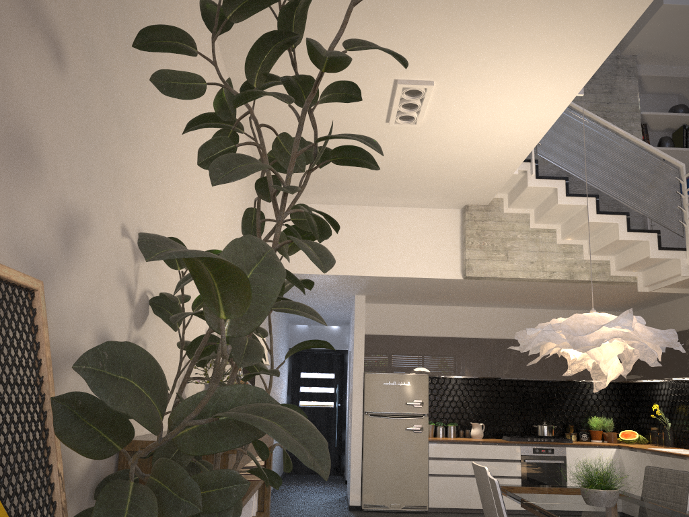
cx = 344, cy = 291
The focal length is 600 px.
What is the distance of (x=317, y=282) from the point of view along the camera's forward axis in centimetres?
714

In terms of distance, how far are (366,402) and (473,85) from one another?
14.7 ft

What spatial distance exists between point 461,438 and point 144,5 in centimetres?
692

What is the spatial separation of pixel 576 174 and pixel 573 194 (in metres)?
0.21

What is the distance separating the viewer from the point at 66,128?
1.72 meters

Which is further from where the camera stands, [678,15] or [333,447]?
[333,447]

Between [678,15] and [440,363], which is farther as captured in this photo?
[440,363]

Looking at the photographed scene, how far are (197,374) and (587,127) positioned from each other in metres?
4.59

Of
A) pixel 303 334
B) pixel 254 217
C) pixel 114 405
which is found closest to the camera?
pixel 114 405

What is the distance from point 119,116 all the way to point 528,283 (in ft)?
18.3

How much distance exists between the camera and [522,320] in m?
8.56

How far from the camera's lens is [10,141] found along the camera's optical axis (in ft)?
4.69

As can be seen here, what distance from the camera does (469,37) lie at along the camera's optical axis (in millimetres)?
3652

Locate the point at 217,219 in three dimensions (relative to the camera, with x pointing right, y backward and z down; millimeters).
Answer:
(-846, -3973, -481)

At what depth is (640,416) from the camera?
8284mm

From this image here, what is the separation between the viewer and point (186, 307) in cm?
319

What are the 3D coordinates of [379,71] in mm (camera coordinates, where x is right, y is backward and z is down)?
(241, -4059, -1495)

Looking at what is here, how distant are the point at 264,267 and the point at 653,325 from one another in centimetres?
824

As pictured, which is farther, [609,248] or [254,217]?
[609,248]

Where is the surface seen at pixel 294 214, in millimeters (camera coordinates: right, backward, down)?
(-153, -1815, -234)

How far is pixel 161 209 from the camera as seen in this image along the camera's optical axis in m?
2.69

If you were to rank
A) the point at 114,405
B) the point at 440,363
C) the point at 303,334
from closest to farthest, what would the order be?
the point at 114,405
the point at 440,363
the point at 303,334

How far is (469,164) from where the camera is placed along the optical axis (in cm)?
558
